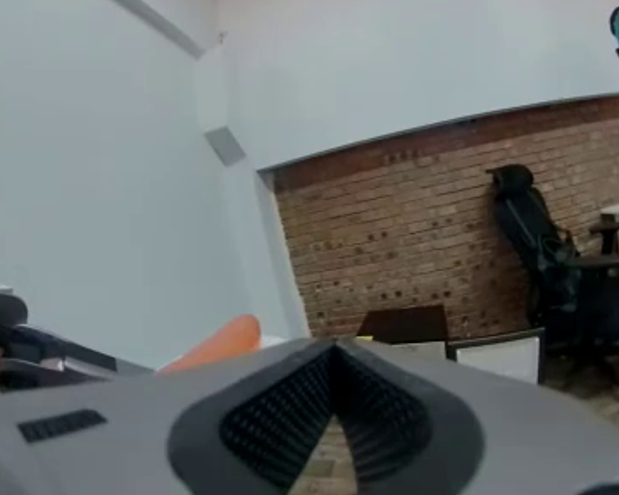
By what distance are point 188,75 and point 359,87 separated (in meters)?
0.942

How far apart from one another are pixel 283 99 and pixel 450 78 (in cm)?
93.0

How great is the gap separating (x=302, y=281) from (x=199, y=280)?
667mm

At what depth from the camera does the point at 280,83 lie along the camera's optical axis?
1301 millimetres

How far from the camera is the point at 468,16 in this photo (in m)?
0.938

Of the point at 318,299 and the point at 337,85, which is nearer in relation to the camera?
the point at 337,85

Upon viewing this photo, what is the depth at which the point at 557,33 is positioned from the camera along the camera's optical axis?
30.98 inches

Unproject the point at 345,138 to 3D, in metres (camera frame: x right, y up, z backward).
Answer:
(0.184, 0.566, -1.269)

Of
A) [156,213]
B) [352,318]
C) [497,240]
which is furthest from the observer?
[352,318]

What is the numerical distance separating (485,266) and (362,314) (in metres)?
0.775

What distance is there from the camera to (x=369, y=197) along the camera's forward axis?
4.711 ft

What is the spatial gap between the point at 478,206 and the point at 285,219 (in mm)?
1147

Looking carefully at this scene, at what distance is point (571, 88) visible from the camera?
0.851 m

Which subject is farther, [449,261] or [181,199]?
[449,261]

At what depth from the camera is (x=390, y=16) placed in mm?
1060

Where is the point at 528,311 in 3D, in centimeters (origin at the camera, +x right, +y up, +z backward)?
(102.3, -34.4, -99.7)

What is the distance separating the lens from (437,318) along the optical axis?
1189 millimetres

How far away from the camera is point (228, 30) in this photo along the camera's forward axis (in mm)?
1334

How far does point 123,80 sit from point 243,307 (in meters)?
1.210

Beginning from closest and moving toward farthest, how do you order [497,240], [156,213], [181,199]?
[156,213] < [181,199] < [497,240]

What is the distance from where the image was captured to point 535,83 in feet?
3.015

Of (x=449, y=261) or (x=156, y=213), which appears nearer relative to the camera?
(x=156, y=213)

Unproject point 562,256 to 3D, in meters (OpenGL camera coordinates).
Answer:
(1.189, -0.089, -0.916)
